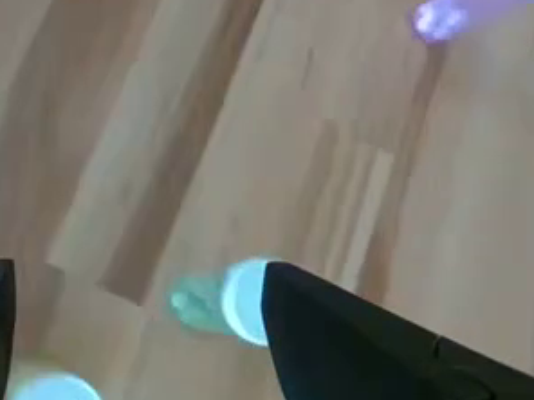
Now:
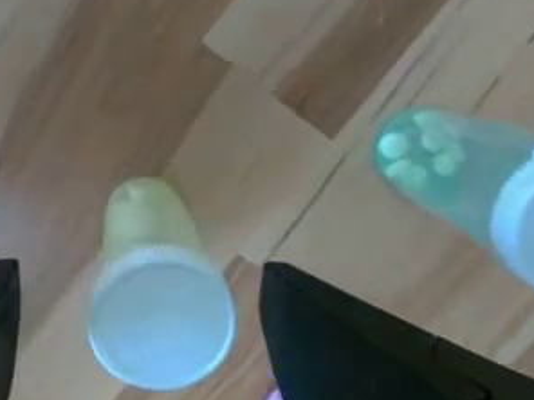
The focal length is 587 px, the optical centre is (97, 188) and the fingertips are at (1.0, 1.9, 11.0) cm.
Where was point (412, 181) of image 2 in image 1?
[198, 317]
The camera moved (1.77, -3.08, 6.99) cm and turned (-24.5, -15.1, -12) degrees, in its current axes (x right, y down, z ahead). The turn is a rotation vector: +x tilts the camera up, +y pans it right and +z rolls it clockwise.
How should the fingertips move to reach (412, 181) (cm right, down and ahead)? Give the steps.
In image 1: (198, 317)
Lens distortion: small
Without the rotation = (198, 317) rotated by (24.5, 15.1, 12) degrees = (364, 100)
Shift in y = 100 − 181 = -81 px
Pixels from centre = 100 − 188 = -88 px
Depth = (focal length × move down − pixels from centre × move ahead) / shift = (587 × (-3.08) − (-88) × 6.99) / (-81) = (-1807.96 − (-615.12)) / (-81) = -1192.84 / (-81) = 14.7 cm
Right of the camera = (x − centre x) × depth / focal length = (412 − 97) × 14.7 / 587 = 7.9 cm
Down from the camera = (y − centre y) × depth / focal length = (181 − 188) × 14.7 / 587 = -0.2 cm
From the fingertips = (right, down, depth) − fingertips = (7.9, -0.2, 14.7) − (1.0, 1.9, 11.0) = (6.9, -2.1, 3.7) cm
Between the fingers? no
